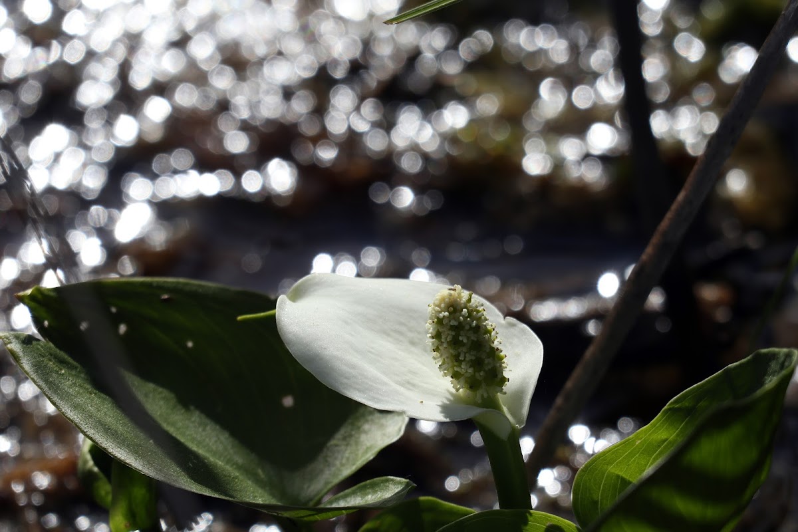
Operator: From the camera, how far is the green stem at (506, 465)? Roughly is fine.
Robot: 21 cm
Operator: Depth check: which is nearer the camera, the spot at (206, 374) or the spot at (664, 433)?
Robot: The spot at (664, 433)
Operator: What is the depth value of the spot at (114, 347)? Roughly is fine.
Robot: 23 cm
